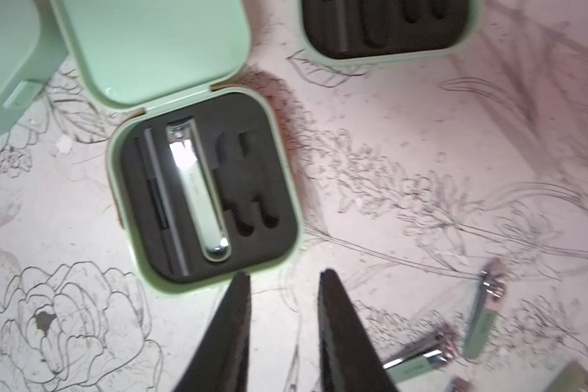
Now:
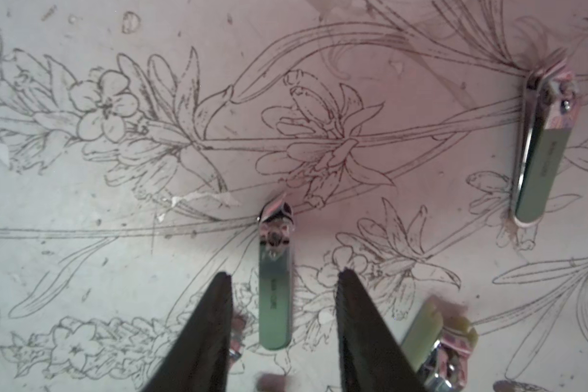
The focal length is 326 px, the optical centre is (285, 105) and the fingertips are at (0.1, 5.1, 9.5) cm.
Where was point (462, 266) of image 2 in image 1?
out of view
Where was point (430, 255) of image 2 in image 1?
[577, 332]
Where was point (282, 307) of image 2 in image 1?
[476, 335]
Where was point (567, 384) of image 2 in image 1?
out of view
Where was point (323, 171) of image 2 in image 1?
[520, 260]
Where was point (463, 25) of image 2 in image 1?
out of view
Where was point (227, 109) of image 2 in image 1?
[476, 211]
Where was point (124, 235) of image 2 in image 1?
[404, 264]
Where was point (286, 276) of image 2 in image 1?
[485, 317]
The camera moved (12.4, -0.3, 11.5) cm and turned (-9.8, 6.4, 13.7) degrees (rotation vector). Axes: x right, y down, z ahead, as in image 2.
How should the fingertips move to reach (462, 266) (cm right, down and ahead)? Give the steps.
Match in image 1: out of view, so can't triangulate
Depth ≈ 12.8 cm
Right of the camera ≈ 7.0 cm
Down from the camera ≈ 5.9 cm
From the fingertips = (right, down, depth) − fingertips = (7.0, 5.9, 12.8) − (0.1, 5.1, 9.5) = (6.9, 0.8, 3.3) cm
Between the fingers? no
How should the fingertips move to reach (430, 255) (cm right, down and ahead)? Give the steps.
Match in image 1: (577, 332)
Lens distortion: small
Without the rotation = (577, 332) rotated by (9.8, -6.4, -13.7) degrees = (530, 185)
Parallax in x = 530 − 430 = 100 px
Pixels from centre = 530 − 285 = 245 px
Depth = (focal length × move right − pixels from centre × move ahead) ÷ parallax = (326 × 12.4 − 245 × 11.5) ÷ 100 = (4042.4 − 2817.5) ÷ 100 = 1224.9 ÷ 100 = 12.2 cm
Right of the camera ≈ 5.4 cm
Down from the camera ≈ 5.2 cm
From the fingertips = (right, down, depth) − fingertips = (5.4, 5.2, 12.2) − (0.1, 5.1, 9.5) = (5.3, 0.1, 2.7) cm
Between the fingers? no
